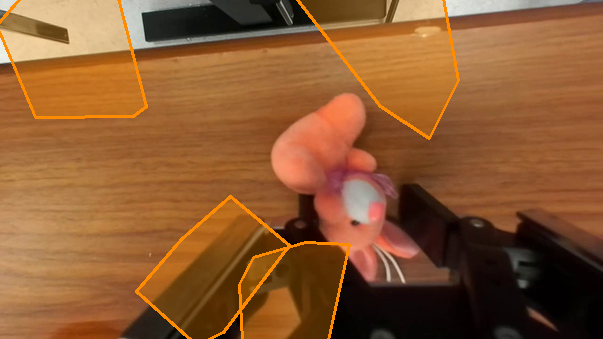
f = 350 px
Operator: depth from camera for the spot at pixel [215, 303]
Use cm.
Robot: Approximately 8.9 cm
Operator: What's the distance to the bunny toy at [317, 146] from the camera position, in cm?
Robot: Approximately 14.9 cm
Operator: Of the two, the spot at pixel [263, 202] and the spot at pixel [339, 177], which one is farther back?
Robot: The spot at pixel [263, 202]
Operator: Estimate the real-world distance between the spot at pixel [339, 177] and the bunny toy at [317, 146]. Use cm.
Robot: Approximately 1.6 cm
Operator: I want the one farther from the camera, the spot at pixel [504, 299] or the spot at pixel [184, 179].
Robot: The spot at pixel [184, 179]
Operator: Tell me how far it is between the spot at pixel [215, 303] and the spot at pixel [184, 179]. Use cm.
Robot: Approximately 11.0 cm
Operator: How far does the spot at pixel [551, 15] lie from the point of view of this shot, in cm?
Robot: Approximately 15.4 cm
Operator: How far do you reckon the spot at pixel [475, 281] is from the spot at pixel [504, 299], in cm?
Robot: Approximately 0.8 cm
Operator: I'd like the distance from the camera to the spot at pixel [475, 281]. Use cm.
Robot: Approximately 8.9 cm
